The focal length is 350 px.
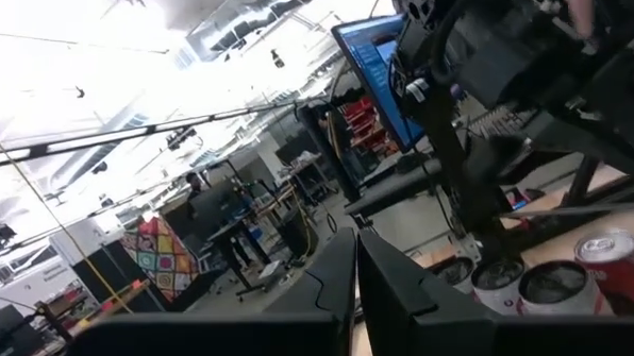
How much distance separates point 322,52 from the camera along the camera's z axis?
5098 mm

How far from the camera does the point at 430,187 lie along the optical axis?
3.533 ft

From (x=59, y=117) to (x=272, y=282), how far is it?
2.945 m

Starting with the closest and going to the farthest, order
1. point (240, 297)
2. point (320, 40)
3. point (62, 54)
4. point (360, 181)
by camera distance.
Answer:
point (360, 181), point (62, 54), point (240, 297), point (320, 40)

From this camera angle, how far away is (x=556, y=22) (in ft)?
0.649

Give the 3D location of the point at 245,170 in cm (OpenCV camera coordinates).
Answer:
(-112.9, -11.6, 546.2)

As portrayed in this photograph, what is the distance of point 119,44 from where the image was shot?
3431mm

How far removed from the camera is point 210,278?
572.2cm

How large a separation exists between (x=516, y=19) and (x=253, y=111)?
5.390 metres

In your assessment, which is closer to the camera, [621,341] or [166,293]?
[621,341]

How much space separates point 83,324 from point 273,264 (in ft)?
7.036

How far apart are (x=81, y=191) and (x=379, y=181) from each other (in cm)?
498.5

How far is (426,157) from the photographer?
1.107 m

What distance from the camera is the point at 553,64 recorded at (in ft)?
0.698

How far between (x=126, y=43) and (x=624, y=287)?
4119 mm

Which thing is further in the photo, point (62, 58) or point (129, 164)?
point (129, 164)

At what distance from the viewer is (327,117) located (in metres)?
1.273

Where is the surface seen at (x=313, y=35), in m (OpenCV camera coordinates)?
(-0.052, -2.040, 4.953)

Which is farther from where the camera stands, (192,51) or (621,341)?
(192,51)

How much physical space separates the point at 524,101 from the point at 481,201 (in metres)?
0.473

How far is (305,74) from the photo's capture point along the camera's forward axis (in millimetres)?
5216

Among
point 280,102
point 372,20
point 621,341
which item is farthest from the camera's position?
point 280,102

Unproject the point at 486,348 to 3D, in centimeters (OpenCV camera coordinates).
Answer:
(1.8, 1.8, 3.6)
